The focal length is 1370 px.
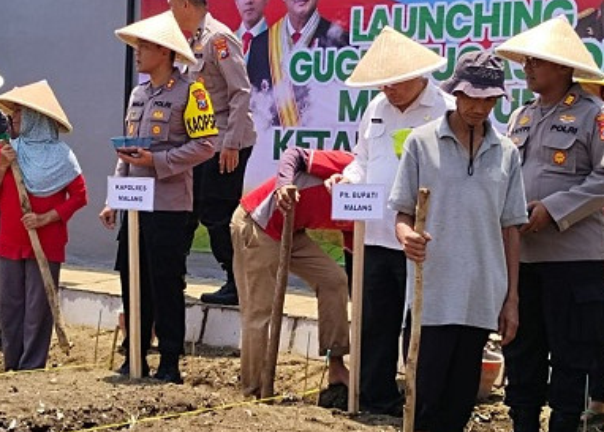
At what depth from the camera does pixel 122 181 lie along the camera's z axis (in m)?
6.27

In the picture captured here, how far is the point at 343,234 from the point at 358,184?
30.9 inches

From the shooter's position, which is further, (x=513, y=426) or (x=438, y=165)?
(x=513, y=426)

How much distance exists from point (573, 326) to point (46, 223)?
2.79 metres

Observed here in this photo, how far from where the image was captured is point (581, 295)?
517 centimetres

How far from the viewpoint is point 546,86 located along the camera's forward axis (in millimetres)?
5179

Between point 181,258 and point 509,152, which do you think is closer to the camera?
point 509,152

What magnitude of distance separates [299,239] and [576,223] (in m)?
1.48

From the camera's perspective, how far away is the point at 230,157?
24.2 ft

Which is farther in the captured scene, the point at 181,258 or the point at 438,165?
the point at 181,258

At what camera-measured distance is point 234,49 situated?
24.2ft

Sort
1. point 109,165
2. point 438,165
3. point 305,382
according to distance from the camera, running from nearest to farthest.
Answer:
point 438,165 → point 305,382 → point 109,165

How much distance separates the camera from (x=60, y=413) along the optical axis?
18.5ft

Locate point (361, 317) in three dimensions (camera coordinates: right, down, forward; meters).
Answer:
(0.25, 0.42, 5.74)

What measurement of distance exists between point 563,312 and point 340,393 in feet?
4.70

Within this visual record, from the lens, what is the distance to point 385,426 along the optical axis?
557cm

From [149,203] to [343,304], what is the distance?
3.29 feet

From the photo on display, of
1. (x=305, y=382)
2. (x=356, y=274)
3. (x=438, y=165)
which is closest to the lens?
(x=438, y=165)

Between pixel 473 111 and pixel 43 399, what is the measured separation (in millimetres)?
2362

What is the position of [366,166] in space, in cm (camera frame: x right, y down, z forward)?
(27, -21, 581)

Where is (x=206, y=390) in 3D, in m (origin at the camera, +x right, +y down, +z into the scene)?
(-0.44, 0.80, 6.31)

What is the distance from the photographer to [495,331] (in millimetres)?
4737

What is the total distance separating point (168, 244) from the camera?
21.3 feet
